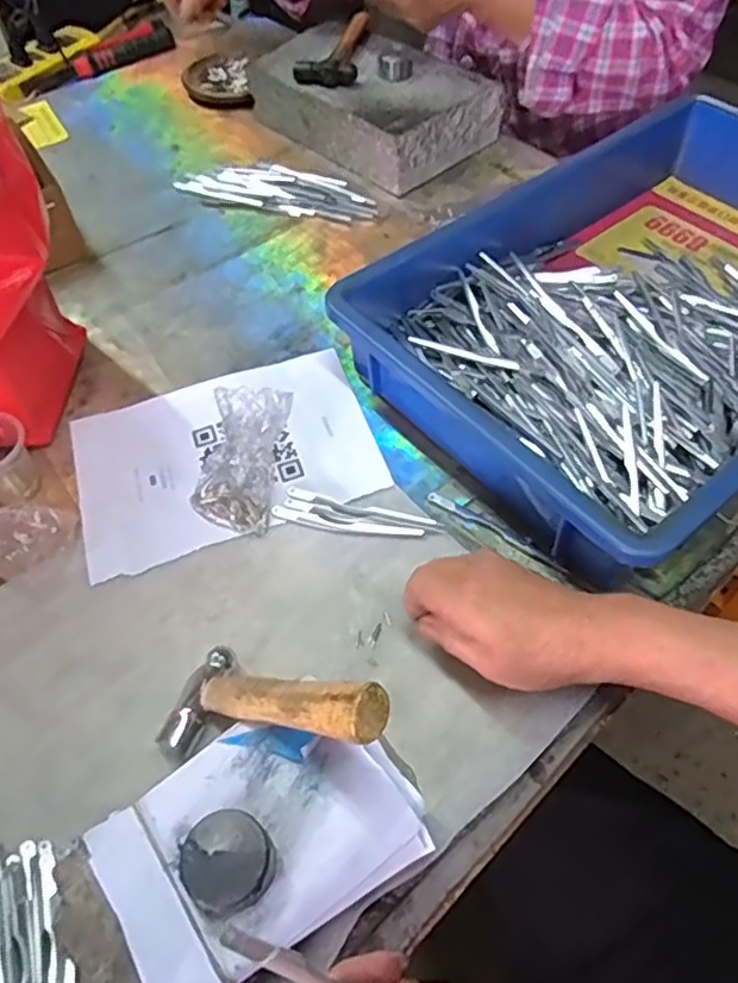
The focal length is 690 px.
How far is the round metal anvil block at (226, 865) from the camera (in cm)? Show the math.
Endpoints: (201, 818), (252, 905)
True size ≈ 4.5 cm
Apparent size = √((252 − 201)² + (905 − 818)²) = 101 px
Depth = focal length × true size ÷ apparent size = 690 × 4.5 ÷ 101 = 30.7 cm
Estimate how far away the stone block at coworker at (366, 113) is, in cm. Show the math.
Endpoints: (255, 61), (478, 152)
True size ≈ 25.8 cm
Apparent size = √((478 − 255)² + (152 − 61)²) = 241 px
Depth = focal length × true size ÷ apparent size = 690 × 25.8 ÷ 241 = 73.9 cm
